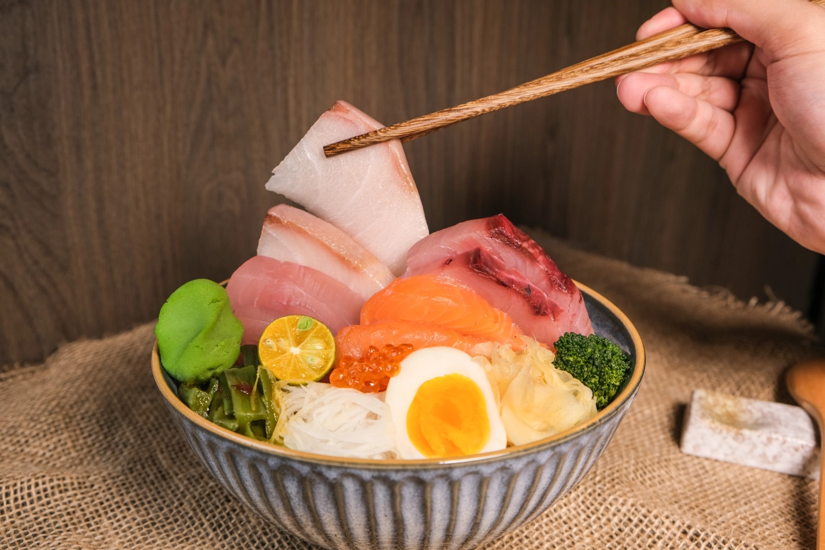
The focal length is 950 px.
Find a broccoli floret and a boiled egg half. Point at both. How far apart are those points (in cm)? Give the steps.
Broccoli floret: pixel (592, 363), depth ≈ 38.3 cm
Boiled egg half: pixel (443, 406), depth ≈ 35.3 cm
Gap across the image ≈ 6.3 cm
Depth gap = 38.3 - 35.3 = 3.0 cm
Straight-line distance = √(gap across the image² + depth gap²) = √(6.3² + 3.0²) = 7.0 cm
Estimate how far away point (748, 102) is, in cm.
53.3
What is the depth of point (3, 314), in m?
0.517
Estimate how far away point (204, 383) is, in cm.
38.7
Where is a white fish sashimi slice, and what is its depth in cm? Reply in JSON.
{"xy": [356, 187], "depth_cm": 44.4}
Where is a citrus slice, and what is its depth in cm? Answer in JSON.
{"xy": [297, 349], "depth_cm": 38.6}
